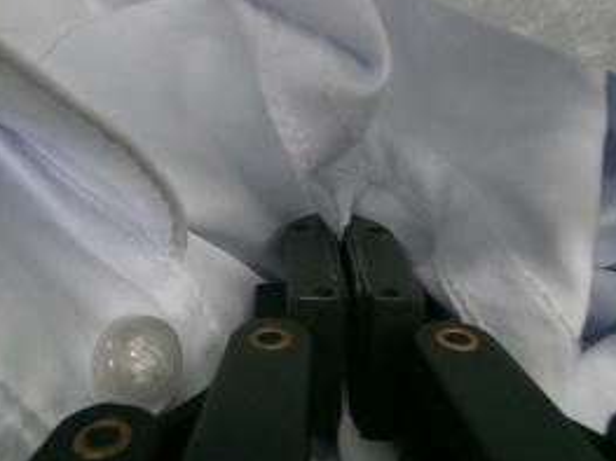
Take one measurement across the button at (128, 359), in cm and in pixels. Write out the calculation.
Actual size ≈ 1.6 cm
Edge pixels: (95, 352), (182, 371)
Size in the image = √((182 - 95)² + (371 - 352)²) = 89 px
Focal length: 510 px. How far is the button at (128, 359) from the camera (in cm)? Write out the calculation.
Distance = focal length · actual size / size in the image = 510 · 1.6 / 89 = 9.2 cm
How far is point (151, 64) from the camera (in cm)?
9.8
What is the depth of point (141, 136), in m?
0.099
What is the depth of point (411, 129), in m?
0.101
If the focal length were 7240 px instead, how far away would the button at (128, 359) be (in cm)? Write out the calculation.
Distance = focal length · actual size / size in the image = 7240 · 1.6 / 89 = 130.2 cm
